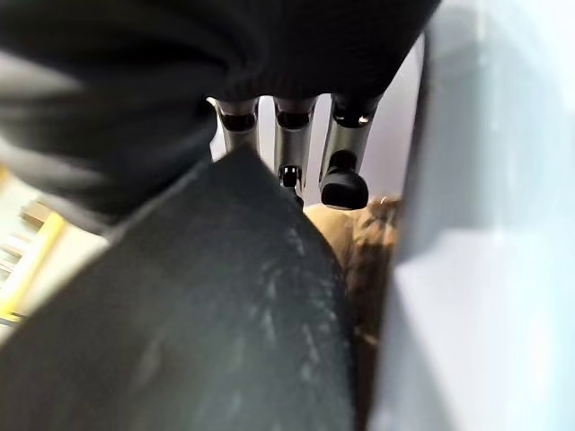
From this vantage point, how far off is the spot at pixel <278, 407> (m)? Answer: 0.058 m
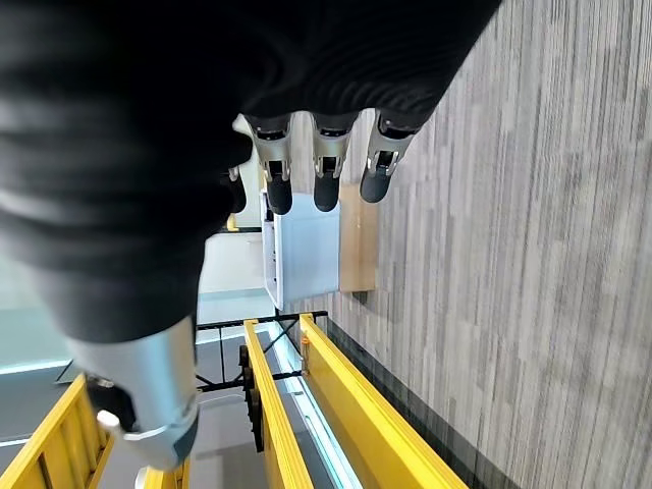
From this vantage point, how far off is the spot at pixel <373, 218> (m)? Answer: 1.266 m
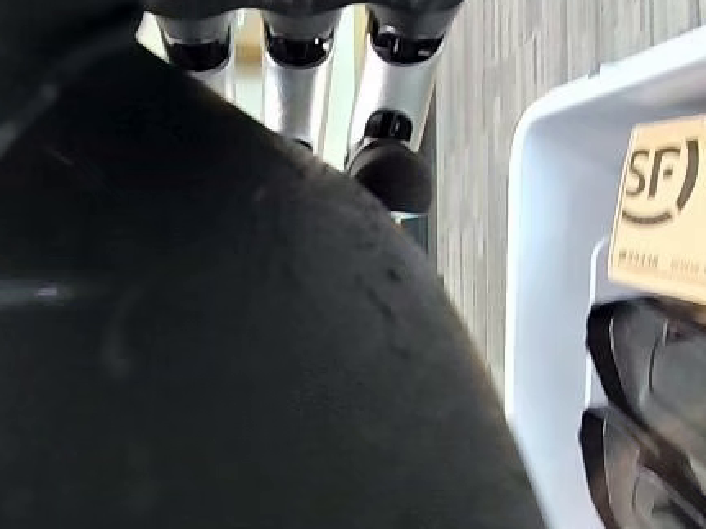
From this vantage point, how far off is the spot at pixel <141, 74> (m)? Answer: 0.058 m
